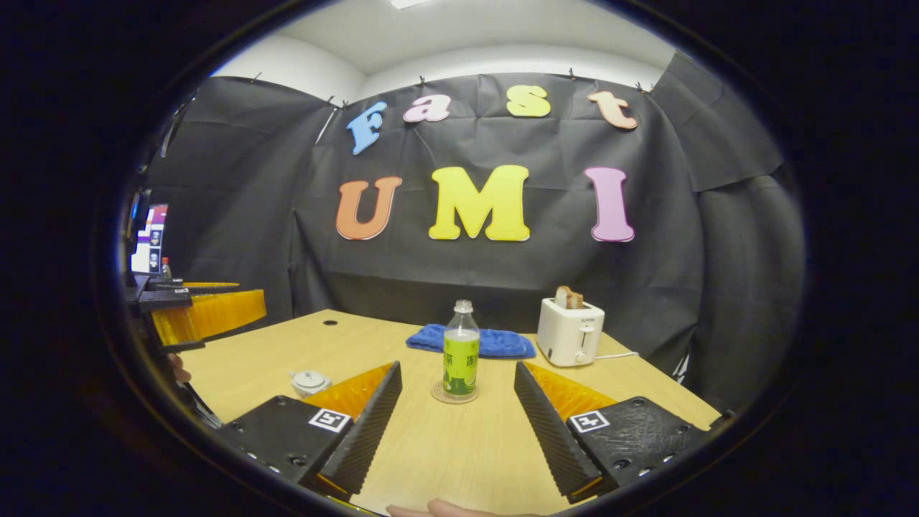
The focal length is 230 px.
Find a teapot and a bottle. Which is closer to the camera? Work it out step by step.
Teapot: pixel (309, 381), depth ≈ 24.8 cm
Bottle: pixel (460, 350), depth ≈ 34.7 cm
Depths: 24.8 < 34.7
Answer: teapot
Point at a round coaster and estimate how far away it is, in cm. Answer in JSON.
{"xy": [455, 399], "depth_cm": 36.1}
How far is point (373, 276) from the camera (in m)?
0.852
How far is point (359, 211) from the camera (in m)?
0.907
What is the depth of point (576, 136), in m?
0.700
